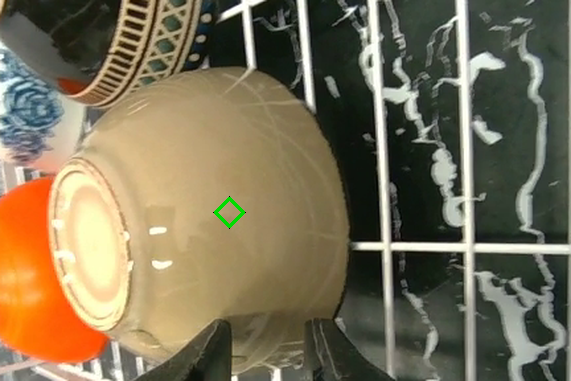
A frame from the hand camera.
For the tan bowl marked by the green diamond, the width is 101 millimeters.
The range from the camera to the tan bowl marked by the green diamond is 144 millimeters.
